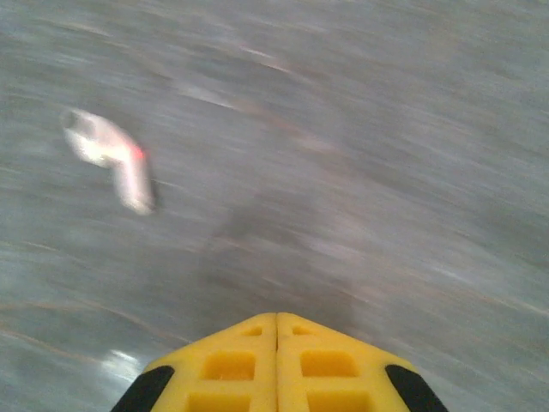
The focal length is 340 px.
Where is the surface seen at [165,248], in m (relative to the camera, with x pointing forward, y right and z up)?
(0.110, -0.037, -0.015)

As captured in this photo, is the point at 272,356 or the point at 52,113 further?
the point at 52,113

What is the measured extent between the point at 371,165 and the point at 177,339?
8.6 cm

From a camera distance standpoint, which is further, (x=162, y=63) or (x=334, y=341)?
(x=162, y=63)

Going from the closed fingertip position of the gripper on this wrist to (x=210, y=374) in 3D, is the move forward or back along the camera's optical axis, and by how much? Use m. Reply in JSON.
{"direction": "back", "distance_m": 0.023}

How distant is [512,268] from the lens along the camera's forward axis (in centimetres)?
11.2

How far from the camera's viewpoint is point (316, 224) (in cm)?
11.1

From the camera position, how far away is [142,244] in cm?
11.0

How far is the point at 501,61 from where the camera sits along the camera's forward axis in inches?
4.57

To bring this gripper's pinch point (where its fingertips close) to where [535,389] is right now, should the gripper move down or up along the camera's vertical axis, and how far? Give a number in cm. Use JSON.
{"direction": "down", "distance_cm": 2.6}

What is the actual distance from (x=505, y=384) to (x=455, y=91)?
100 mm

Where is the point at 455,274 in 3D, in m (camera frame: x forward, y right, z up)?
(0.111, 0.059, -0.024)

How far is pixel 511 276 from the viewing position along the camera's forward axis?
0.112 meters

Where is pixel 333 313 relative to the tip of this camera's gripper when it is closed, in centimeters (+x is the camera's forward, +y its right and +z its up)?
(1.6, 1.8, -0.1)

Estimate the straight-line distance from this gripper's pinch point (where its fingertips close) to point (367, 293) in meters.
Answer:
0.034

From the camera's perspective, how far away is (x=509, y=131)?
0.376 feet

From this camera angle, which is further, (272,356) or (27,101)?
(27,101)

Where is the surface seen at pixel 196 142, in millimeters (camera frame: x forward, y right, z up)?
(112, -27, 20)

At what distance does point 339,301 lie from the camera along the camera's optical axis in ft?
0.361

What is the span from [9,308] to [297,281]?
0.094 m

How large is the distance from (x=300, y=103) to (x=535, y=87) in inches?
3.25

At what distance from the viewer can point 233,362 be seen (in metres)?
0.072

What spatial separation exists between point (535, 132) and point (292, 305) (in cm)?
10.3

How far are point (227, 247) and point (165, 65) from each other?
0.065m

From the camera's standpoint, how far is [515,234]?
0.370ft
